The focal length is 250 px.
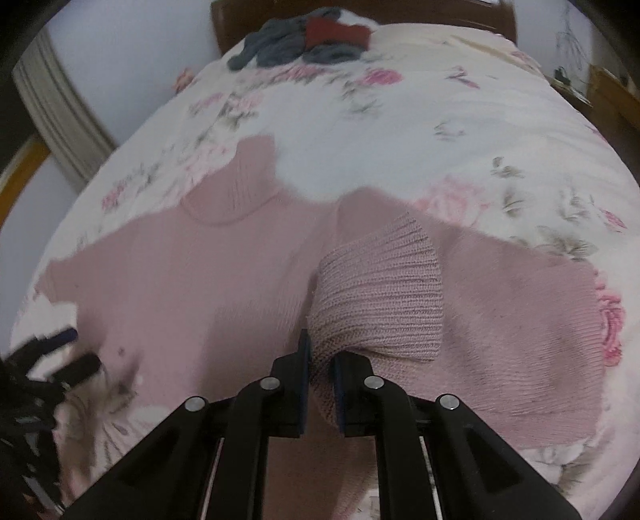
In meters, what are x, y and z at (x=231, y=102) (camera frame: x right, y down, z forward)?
(-0.222, -0.435, 0.484)

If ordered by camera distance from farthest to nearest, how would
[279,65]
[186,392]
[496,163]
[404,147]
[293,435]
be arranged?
1. [279,65]
2. [404,147]
3. [496,163]
4. [186,392]
5. [293,435]

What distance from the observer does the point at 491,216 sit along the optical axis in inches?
7.30

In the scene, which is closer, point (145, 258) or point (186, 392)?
point (186, 392)

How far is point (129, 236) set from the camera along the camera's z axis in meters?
0.31

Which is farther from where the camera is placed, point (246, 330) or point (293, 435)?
point (246, 330)

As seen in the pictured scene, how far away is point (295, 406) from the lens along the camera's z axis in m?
0.07

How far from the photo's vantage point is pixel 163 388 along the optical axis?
7.09 inches

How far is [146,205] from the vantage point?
1.193ft

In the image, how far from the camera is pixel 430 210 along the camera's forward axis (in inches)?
8.14

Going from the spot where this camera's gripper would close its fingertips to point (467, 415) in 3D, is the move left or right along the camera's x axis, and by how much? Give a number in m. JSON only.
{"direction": "right", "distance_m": 0.044}

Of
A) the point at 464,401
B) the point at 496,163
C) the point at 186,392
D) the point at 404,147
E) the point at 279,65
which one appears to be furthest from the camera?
the point at 279,65

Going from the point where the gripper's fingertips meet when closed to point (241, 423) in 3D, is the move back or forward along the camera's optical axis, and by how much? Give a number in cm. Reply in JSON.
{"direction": "back", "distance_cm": 7.2}

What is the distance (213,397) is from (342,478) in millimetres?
118

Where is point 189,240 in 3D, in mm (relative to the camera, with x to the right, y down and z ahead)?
(-162, -42, 275)

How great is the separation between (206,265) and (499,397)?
28.4 cm

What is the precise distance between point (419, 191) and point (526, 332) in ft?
0.53

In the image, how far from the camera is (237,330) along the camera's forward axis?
196mm

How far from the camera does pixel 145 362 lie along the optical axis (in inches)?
7.86

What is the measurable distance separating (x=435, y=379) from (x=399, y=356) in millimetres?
32

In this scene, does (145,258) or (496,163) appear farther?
(145,258)

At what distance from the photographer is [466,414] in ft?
0.19

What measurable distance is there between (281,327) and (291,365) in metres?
0.10

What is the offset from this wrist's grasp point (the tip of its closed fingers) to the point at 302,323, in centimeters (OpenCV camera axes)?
(-1.4, 0.1, 5.3)

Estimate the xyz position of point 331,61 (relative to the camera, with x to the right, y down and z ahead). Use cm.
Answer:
(3.3, -60.7, 51.0)

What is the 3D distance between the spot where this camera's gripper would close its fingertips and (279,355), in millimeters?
60

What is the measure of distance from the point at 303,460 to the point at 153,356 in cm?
18.0
